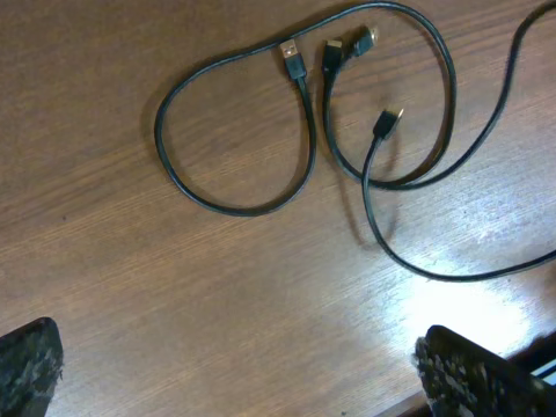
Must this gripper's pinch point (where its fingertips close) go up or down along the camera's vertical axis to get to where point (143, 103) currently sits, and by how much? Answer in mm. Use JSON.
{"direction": "up", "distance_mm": 119}

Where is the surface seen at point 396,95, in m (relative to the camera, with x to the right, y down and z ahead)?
(0.109, -0.105, 0.358)

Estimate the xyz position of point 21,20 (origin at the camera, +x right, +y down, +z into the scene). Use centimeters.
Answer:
(-19.6, -14.4, 27.0)

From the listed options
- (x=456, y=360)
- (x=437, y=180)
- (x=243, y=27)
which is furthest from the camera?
(x=437, y=180)

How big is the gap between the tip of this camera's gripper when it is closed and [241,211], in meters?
0.235

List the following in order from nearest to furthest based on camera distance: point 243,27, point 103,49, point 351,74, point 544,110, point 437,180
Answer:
point 103,49 < point 243,27 < point 351,74 < point 437,180 < point 544,110

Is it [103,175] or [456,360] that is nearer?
[456,360]

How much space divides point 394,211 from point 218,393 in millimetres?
235

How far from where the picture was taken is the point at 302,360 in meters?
0.356

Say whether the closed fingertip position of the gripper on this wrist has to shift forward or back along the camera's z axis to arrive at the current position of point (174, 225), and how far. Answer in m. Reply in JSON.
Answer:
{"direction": "forward", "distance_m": 0.219}

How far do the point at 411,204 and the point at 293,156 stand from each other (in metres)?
0.127

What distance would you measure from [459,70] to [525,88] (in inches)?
3.09

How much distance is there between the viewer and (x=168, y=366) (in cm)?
32.2

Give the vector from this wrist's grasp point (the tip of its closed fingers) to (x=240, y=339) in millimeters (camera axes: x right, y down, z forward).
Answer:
(-26, 85, 243)

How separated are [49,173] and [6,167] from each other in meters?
0.031

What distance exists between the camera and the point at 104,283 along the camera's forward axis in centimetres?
30.2

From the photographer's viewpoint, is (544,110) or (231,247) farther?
(544,110)

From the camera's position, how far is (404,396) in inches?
15.35

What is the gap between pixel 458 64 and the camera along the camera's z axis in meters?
0.372

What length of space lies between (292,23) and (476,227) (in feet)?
0.878

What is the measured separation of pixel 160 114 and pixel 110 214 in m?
0.092

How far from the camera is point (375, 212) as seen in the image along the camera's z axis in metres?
0.362

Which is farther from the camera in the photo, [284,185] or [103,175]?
[284,185]

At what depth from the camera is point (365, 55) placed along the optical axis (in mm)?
346

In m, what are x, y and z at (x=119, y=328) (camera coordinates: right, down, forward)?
(-0.134, 0.102, 0.309)

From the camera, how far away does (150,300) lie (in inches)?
12.35

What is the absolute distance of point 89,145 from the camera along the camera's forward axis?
11.44 inches
